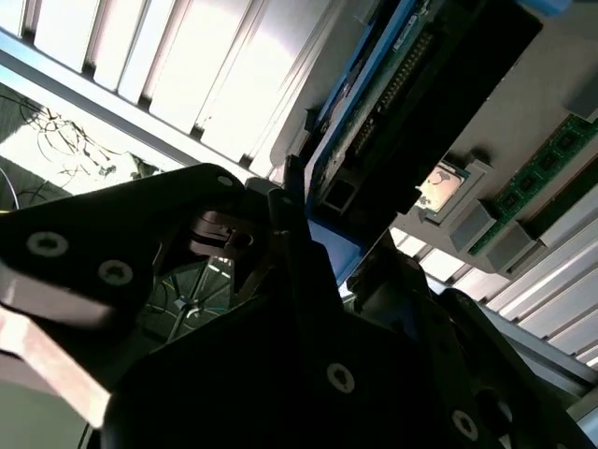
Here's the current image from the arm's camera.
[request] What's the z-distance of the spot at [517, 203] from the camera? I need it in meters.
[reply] Maybe 0.240 meters.
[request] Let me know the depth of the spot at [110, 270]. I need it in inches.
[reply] Maybe 2.6 inches.
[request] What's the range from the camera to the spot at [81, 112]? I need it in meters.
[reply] Looks like 0.258 meters.
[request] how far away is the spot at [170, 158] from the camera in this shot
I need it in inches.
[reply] I'd say 10.7 inches.
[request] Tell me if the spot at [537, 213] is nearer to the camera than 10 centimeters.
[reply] Nope.
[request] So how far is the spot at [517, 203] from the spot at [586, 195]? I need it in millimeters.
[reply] About 48 millimeters apart.
